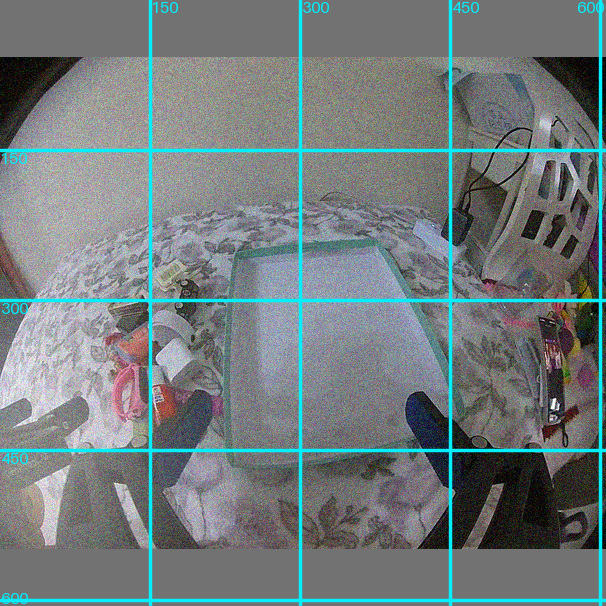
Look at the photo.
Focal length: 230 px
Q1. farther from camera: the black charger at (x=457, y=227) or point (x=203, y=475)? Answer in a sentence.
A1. Looking at the black charger at (x=457, y=227) and point (x=203, y=475), the one further back is the black charger at (x=457, y=227).

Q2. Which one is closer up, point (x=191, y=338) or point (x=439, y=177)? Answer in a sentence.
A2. Of point (x=191, y=338) and point (x=439, y=177), the shallower in depth is point (x=191, y=338).

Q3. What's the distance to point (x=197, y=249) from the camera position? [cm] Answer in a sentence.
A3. Point (x=197, y=249) lies at roughly 40.3 centimeters from the camera.

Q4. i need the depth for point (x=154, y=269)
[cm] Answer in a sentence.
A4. Point (x=154, y=269) lies at roughly 37.1 centimeters from the camera.

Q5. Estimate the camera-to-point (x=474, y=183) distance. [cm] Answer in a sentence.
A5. Point (x=474, y=183) is at a depth of 44.9 centimeters.

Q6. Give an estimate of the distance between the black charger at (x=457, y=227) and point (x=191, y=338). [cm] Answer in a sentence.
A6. The 3D distance between the black charger at (x=457, y=227) and point (x=191, y=338) comes to 47.4 centimeters.

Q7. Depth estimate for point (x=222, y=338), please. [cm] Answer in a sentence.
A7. Along the camera's viewing axis, point (x=222, y=338) is 28.2 centimeters out.

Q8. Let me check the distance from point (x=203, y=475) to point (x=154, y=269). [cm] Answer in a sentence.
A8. Point (x=203, y=475) and point (x=154, y=269) sit about 37.3 centimeters from each other.

